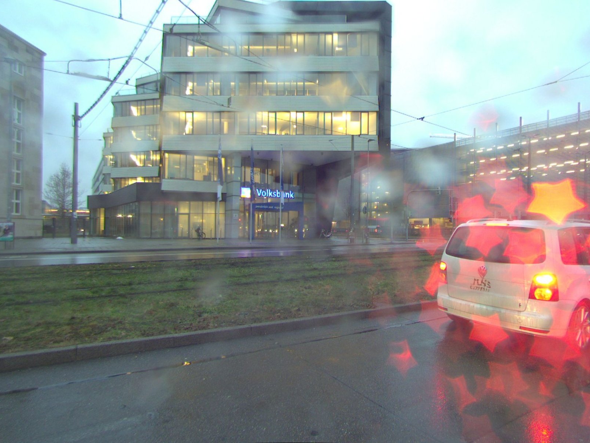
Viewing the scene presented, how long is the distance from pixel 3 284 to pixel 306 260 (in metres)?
9.04

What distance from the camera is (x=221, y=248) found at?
63.8ft

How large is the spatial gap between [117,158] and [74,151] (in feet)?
113

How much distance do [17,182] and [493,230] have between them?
35.1m

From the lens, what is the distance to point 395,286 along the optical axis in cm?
795

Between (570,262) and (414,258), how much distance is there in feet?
35.6

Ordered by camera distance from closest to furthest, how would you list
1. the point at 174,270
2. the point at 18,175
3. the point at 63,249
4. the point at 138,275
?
the point at 138,275, the point at 174,270, the point at 63,249, the point at 18,175

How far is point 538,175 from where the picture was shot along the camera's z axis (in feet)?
248

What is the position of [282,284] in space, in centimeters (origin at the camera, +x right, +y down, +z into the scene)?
(-28, 135, 809)

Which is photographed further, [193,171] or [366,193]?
[193,171]

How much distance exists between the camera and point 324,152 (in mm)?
36869

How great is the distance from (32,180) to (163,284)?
30022mm

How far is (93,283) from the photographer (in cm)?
824

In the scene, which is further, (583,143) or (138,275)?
(583,143)

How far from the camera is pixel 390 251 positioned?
758 inches

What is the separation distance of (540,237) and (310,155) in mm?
34760

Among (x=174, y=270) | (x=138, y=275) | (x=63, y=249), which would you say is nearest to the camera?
(x=138, y=275)

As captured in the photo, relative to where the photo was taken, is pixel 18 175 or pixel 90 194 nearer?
pixel 18 175

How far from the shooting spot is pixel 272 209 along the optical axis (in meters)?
45.4

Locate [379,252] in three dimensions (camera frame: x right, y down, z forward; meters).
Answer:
(4.23, 1.50, 18.17)

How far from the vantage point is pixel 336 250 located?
18765mm

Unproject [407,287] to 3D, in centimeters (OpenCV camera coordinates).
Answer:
(240, 134, 775)

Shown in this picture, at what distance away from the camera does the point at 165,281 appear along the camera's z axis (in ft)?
28.2
